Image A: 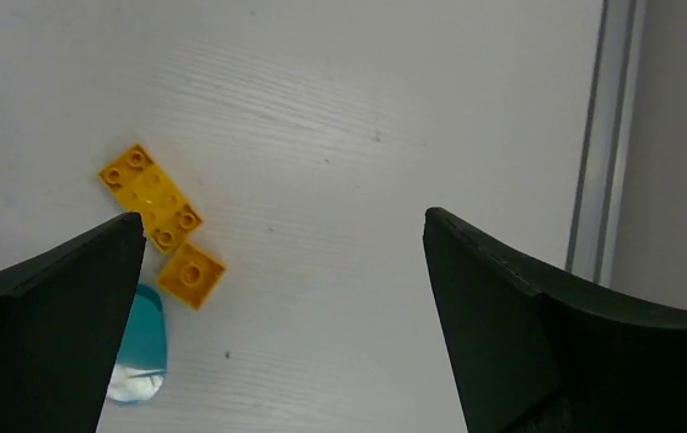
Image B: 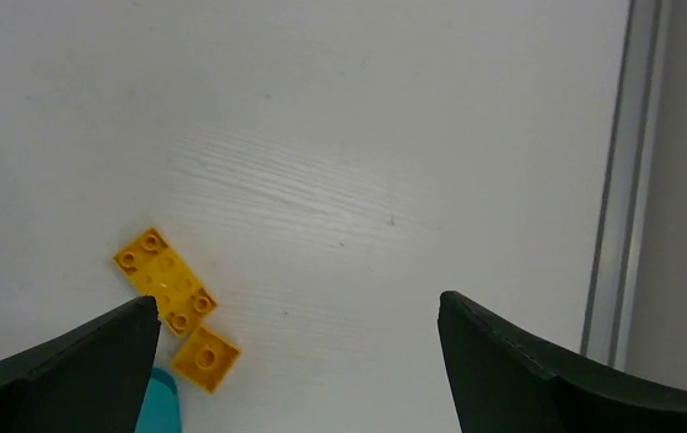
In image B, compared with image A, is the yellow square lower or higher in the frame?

lower

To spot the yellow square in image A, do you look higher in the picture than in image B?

yes

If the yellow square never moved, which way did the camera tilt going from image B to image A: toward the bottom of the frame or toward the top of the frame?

toward the bottom of the frame

